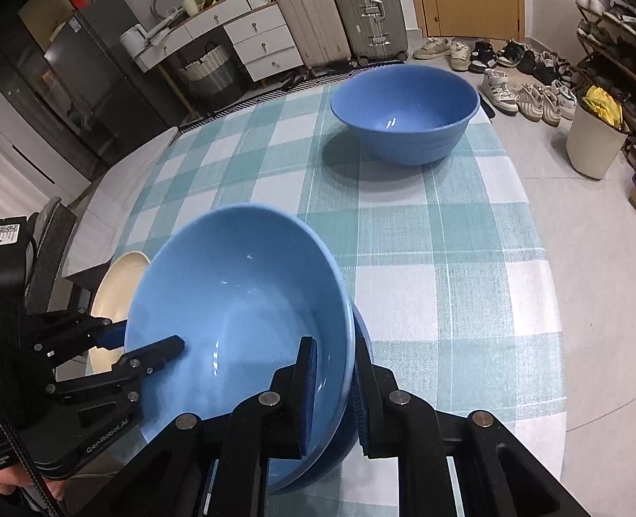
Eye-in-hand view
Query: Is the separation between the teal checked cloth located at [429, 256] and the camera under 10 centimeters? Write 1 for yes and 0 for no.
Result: 0
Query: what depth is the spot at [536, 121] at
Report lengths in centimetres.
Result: 80.5 centimeters
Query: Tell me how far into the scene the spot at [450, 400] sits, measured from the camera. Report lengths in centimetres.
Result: 18.3 centimeters
